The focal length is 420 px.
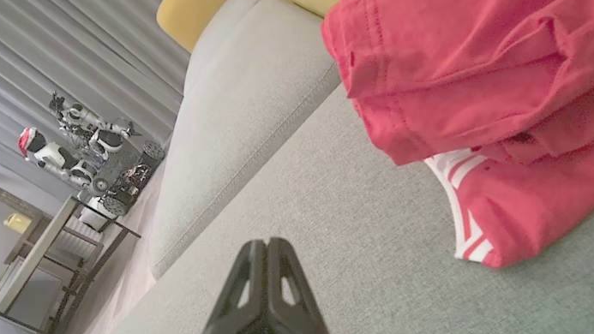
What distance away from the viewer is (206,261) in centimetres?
42.9

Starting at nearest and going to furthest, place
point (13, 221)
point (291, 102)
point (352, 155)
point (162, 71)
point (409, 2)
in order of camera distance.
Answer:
point (409, 2), point (352, 155), point (291, 102), point (13, 221), point (162, 71)

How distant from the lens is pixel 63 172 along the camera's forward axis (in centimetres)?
352.7

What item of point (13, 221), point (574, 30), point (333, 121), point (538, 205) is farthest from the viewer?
point (13, 221)

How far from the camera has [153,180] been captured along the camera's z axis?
128.74 inches

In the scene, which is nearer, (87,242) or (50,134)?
(87,242)

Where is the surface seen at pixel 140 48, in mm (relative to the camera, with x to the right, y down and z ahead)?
(-1341, -1008, 3646)

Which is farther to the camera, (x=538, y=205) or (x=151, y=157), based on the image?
(x=151, y=157)

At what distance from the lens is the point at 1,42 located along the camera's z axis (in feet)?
11.27

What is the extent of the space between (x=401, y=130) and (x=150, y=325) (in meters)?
0.37

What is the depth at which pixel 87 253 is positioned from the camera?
3.22 m

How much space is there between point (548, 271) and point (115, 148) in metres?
3.65

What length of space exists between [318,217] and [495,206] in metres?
0.14

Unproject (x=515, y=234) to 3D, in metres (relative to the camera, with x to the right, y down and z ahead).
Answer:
(0.090, 0.028, 0.179)

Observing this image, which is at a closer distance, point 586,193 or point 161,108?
point 586,193

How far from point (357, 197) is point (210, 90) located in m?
0.89

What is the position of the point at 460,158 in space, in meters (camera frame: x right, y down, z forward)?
(0.083, -0.003, 0.224)

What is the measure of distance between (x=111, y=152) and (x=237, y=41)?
2546mm

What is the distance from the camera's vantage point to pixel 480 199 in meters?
0.20

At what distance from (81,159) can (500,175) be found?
3.98 meters

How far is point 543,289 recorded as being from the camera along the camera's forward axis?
0.557 feet

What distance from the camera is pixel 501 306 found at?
17.7 centimetres

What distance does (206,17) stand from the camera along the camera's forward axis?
283.8 cm
